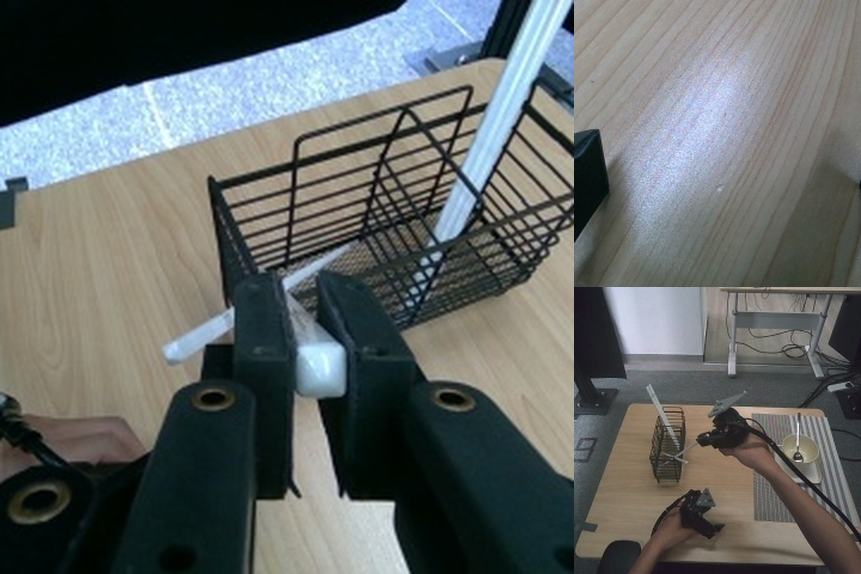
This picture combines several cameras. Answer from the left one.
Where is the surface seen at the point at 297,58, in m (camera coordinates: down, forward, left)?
(-0.697, 1.586, -0.031)

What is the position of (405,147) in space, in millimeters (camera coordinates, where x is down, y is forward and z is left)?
(-132, 497, -110)

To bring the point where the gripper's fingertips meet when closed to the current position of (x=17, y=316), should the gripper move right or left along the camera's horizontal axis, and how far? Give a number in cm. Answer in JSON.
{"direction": "left", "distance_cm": 20.7}

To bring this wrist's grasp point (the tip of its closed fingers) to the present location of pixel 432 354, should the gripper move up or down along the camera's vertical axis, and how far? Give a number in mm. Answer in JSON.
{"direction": "down", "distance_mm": 39}

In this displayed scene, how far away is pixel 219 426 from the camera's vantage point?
0.212 feet

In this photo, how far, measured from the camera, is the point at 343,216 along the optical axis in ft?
1.441

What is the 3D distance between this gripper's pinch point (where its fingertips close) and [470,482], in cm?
6.0

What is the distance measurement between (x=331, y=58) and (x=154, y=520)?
1709 mm

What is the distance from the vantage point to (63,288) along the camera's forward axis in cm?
39.9

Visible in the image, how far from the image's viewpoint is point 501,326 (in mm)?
385

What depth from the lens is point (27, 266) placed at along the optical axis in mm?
410

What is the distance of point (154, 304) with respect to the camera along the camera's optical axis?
1.283 feet

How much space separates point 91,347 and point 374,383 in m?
0.331

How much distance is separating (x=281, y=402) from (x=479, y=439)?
0.092 ft

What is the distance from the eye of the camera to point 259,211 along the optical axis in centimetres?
44.4

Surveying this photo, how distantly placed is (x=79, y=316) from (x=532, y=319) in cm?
33.5

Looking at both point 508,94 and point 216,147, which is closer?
point 508,94

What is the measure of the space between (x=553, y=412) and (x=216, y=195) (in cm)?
26.2

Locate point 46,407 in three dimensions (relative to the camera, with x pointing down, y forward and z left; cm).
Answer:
(8.3, 34.5, 16.5)

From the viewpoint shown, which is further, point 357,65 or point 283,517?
point 357,65

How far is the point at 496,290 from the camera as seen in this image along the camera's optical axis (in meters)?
0.396

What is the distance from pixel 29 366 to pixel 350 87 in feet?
4.538

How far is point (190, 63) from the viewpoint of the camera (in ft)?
4.412

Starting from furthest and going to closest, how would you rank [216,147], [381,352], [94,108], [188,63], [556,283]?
1. [94,108]
2. [188,63]
3. [216,147]
4. [556,283]
5. [381,352]

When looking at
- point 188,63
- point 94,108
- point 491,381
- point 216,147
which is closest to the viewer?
point 491,381

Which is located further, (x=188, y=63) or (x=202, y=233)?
(x=188, y=63)

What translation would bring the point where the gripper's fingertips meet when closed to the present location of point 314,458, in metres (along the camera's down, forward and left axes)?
(0.100, 0.217, -0.016)
